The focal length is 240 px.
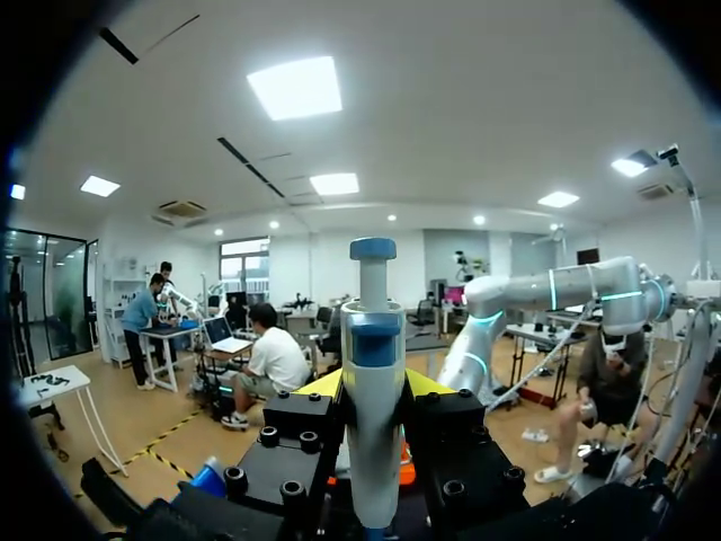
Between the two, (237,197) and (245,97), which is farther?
(237,197)

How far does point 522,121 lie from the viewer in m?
1.465

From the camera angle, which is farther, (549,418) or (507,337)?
(507,337)

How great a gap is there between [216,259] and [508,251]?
24.533 feet

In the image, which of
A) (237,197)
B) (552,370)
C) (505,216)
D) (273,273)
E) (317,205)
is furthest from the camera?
(273,273)

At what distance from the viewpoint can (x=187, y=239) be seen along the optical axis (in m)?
4.345

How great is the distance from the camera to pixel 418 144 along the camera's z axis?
7.051 feet

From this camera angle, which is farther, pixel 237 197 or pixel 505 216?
pixel 505 216

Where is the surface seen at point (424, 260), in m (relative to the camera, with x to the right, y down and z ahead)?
(1.180, -0.476, 5.349)

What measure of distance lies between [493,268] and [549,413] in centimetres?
429.7

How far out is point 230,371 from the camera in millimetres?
2257

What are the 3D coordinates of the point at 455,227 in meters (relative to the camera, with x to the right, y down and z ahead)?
(1.952, -1.281, 5.270)

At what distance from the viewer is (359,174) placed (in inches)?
112.13

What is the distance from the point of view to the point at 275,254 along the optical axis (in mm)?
5211

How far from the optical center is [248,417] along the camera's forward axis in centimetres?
183.7

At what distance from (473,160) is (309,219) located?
3144 millimetres

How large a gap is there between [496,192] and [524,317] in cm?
281.5

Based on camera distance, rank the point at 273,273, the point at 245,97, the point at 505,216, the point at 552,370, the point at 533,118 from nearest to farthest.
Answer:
the point at 245,97, the point at 533,118, the point at 552,370, the point at 505,216, the point at 273,273

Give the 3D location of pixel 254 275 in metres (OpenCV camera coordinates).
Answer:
(-2.810, -0.150, 5.213)

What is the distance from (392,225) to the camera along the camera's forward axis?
525.8 centimetres

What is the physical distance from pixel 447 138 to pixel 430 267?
3.598 meters

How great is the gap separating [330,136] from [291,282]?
3.792 metres

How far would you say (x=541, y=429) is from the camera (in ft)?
4.277
